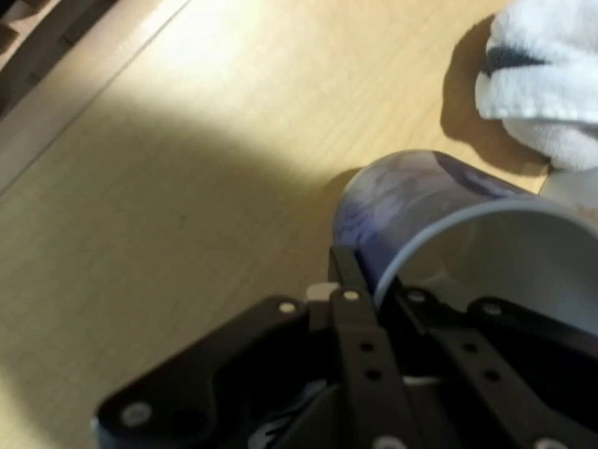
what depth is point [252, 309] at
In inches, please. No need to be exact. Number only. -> 5
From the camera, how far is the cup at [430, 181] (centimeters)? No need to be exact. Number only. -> 16
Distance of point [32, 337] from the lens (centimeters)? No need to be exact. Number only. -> 24
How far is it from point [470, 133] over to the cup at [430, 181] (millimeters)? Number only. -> 141
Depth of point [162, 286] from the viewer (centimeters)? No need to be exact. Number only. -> 26
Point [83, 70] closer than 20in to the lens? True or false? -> True
